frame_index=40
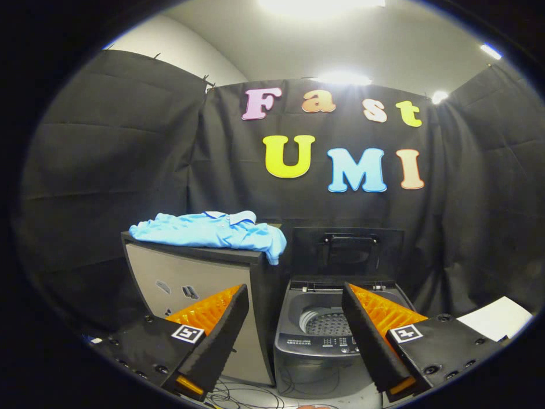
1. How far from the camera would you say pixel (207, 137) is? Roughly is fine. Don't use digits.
one thousand one hundred eight millimetres
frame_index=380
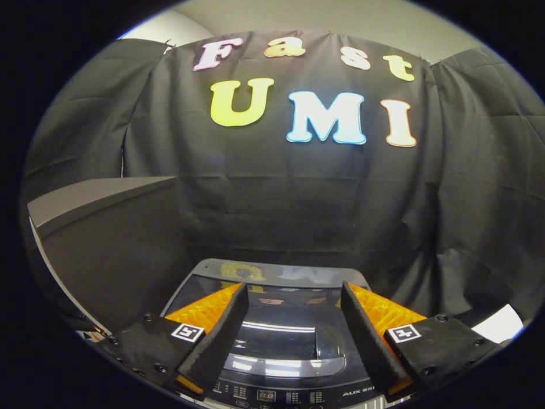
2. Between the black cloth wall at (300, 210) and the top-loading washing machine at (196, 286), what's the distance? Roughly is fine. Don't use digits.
five hundred ninety-seven millimetres
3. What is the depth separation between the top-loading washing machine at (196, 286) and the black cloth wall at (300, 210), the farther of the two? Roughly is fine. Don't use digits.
five hundred five millimetres
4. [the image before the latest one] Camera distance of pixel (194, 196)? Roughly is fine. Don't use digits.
one thousand eighty-nine millimetres
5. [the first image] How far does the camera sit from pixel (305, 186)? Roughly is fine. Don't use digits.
one thousand one hundred fifteen millimetres
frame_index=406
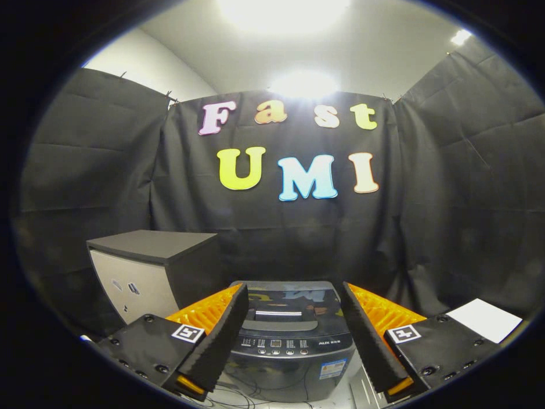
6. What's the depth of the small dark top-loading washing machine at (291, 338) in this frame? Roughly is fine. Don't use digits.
three hundred thirty-one millimetres
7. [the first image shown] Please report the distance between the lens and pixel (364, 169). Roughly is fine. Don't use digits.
one thousand eighteen millimetres
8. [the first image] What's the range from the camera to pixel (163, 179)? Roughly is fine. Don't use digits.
nine hundred forty-four millimetres
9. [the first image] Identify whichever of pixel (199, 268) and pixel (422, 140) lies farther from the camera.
pixel (422, 140)
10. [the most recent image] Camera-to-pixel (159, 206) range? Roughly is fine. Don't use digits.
one thousand eighty millimetres
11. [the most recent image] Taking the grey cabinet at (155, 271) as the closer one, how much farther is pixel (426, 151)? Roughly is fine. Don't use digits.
four hundred forty-three millimetres
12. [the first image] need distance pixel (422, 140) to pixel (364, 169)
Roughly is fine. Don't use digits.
five hundred forty millimetres
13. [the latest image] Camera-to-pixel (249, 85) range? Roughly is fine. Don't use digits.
one thousand nine hundred thirty-one millimetres
